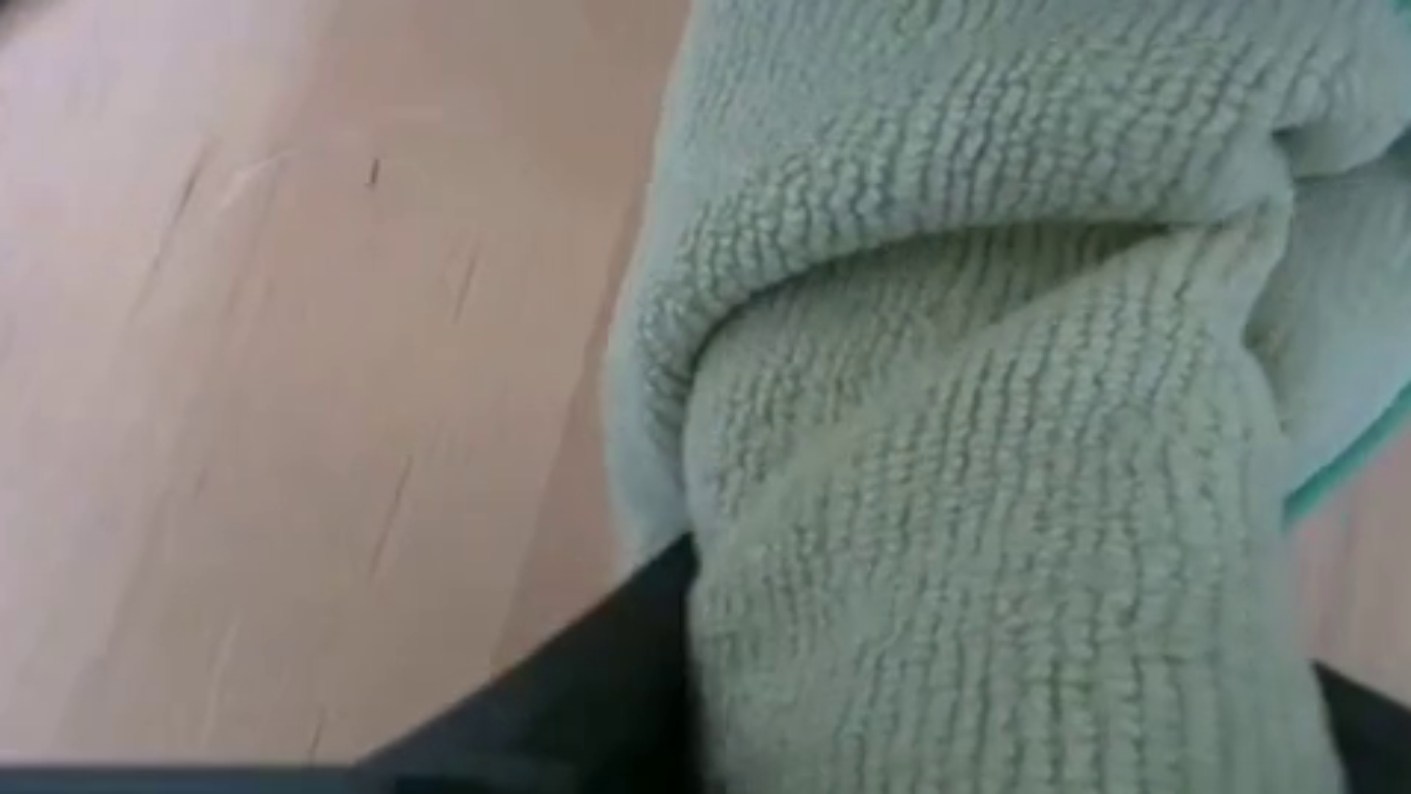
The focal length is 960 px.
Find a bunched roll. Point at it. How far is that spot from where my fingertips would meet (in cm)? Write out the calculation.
Where the fingertips would meet: pixel (867, 597), depth ~ 10.9 cm
Bunched roll: pixel (1013, 580), depth ~ 7.0 cm
Ahead = object depth - fingertip depth = 7.0 - 10.9 = -3.9 cm
Right of the fingertips ~ 0.7 cm
Down from the fingertips ~ -0.8 cm
Total distance = sqrt(ahead**2 + right**2 + down**2) = sqrt((-3.9)**2 + 0.7**2 + (-0.8)**2) = 4.0 cm
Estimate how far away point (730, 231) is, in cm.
8.8
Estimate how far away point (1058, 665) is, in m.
0.067
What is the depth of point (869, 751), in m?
0.069
